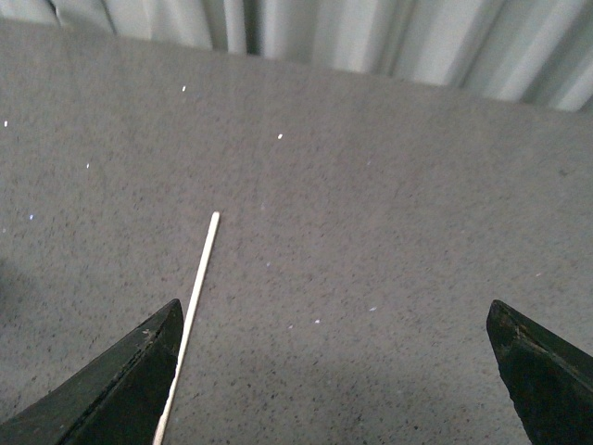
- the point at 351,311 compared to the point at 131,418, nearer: The point at 131,418.
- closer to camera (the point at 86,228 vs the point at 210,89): The point at 86,228.
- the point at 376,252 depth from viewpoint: 376 millimeters.
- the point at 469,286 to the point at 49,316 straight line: 383 millimeters.
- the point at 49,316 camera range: 307 millimeters.
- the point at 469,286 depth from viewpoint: 364 millimeters.
